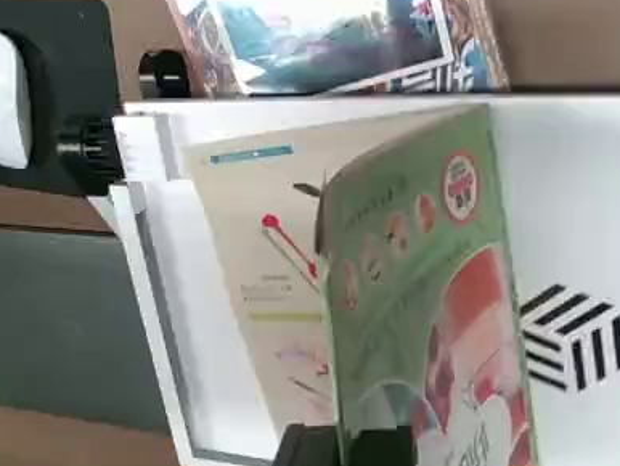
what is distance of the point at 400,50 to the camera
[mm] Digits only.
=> 401
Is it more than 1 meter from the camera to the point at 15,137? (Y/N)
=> N
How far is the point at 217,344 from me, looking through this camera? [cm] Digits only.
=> 40.0
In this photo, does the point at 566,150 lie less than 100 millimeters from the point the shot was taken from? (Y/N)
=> N
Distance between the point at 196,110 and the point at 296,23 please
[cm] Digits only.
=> 10.2
